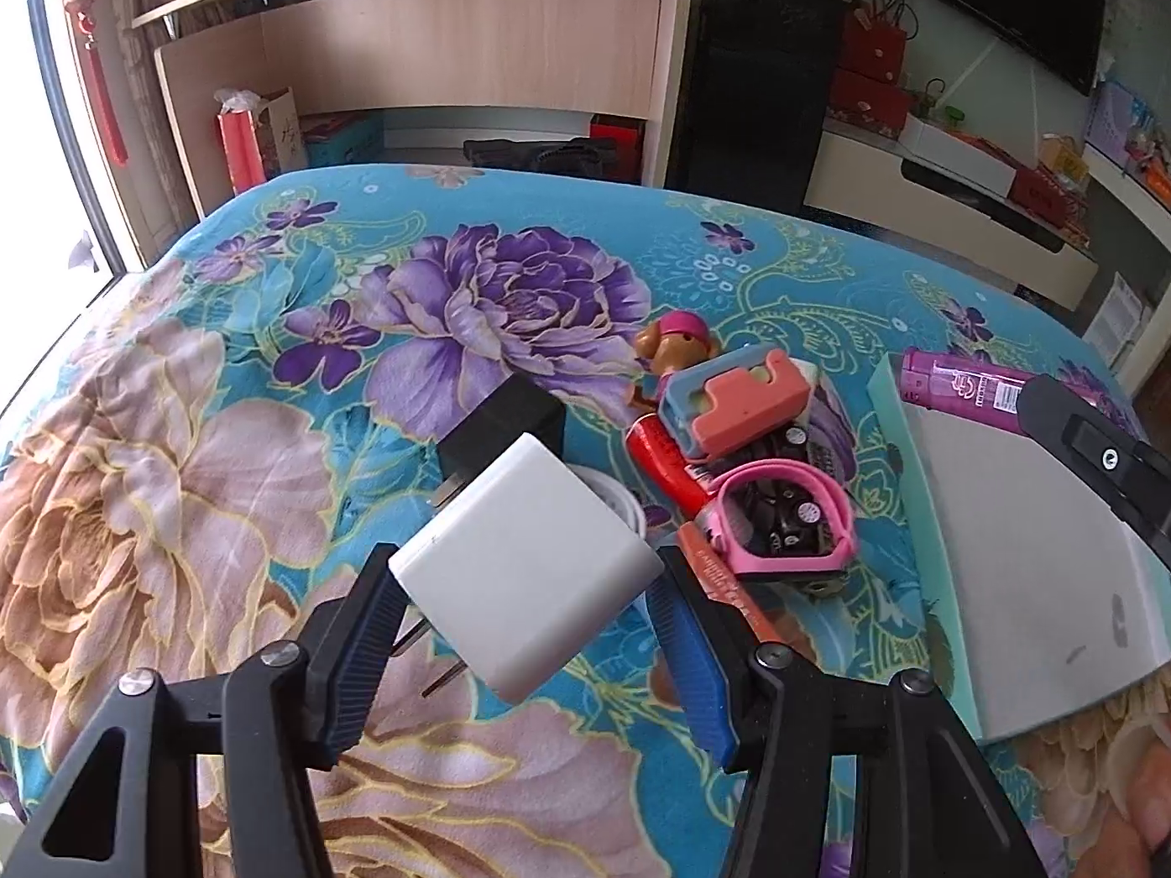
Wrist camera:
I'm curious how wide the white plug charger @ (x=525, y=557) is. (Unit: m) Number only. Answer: 0.041
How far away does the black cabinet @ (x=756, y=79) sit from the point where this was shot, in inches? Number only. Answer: 37.0
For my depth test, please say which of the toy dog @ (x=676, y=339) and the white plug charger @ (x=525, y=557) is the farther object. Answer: toy dog
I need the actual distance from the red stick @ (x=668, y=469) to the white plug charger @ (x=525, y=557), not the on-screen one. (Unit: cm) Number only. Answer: 14.2
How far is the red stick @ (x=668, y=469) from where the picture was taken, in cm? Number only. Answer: 22.2
